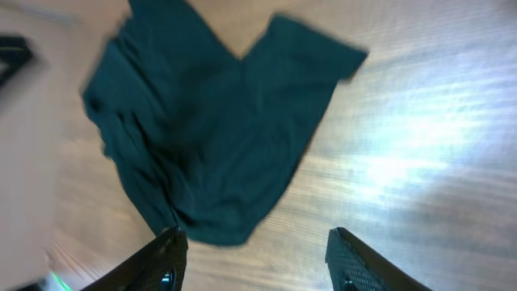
Counting only the direction the gripper points, the dark cloth at column 205, row 116 is ahead of the jaw tips by 0.357m.
Compared with the fingertips, the dark cloth at column 205, row 116 sits off to the side by 0.090m to the left.
